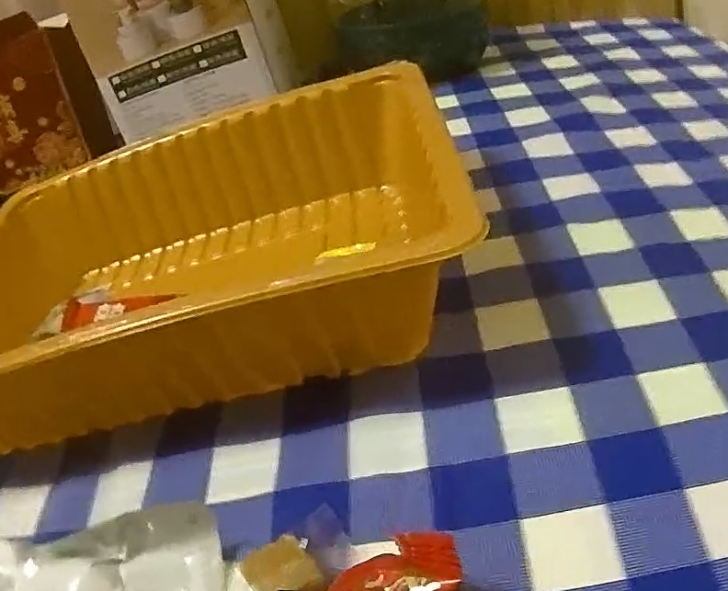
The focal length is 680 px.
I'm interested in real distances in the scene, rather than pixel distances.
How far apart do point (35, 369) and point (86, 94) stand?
0.399 metres

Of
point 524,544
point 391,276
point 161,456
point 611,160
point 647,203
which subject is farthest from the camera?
point 611,160

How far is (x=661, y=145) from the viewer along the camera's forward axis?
0.392 metres

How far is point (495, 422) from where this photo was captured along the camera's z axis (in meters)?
0.241

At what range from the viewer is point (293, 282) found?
224 mm

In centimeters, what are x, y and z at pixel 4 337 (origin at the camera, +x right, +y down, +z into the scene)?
(-20.0, 1.5, 34.6)

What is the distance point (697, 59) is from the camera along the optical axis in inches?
20.33

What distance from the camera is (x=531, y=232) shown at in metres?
0.340

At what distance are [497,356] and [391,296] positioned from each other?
0.056 m

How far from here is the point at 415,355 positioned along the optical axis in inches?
10.71

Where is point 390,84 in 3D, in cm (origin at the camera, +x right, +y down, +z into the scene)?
(1.4, -12.1, 38.0)

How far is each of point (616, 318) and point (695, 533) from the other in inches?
4.29

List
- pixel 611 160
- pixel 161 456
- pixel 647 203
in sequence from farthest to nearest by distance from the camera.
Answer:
1. pixel 611 160
2. pixel 647 203
3. pixel 161 456

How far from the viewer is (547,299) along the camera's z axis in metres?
0.292

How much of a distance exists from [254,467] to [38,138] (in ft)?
1.471

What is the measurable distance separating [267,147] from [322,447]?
212 millimetres

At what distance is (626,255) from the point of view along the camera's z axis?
30.7cm

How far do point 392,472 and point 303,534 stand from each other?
3.8 cm

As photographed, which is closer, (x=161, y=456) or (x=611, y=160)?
(x=161, y=456)

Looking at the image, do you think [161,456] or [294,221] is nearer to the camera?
[161,456]

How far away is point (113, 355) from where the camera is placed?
24.9 cm

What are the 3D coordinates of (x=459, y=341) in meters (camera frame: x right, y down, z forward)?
(0.039, 0.019, 0.282)
